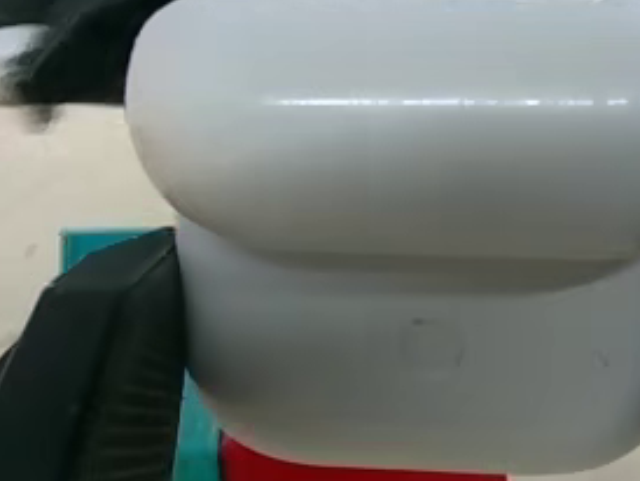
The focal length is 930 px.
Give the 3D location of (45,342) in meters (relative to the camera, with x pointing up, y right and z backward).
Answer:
(-0.008, -0.022, -0.075)

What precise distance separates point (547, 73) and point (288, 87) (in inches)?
0.84

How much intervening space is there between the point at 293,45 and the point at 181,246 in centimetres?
2.4

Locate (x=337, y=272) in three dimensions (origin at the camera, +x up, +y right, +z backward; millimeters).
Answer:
(-3, 2, -84)

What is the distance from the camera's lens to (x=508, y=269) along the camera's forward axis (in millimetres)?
82

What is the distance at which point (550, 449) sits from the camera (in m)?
0.09

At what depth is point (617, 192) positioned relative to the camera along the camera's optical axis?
0.07 m

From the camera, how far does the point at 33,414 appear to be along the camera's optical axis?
0.222 ft

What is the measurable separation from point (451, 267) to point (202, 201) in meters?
0.02

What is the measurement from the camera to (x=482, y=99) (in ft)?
0.24

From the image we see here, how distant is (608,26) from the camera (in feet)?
0.25

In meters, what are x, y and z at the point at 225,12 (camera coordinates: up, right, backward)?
(0.020, -0.008, -0.082)

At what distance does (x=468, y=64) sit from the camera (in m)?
0.07

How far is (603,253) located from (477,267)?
0.037 ft

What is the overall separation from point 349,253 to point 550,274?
1.8 cm

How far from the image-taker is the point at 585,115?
7.2 centimetres

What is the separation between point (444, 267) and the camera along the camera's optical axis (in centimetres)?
8.3
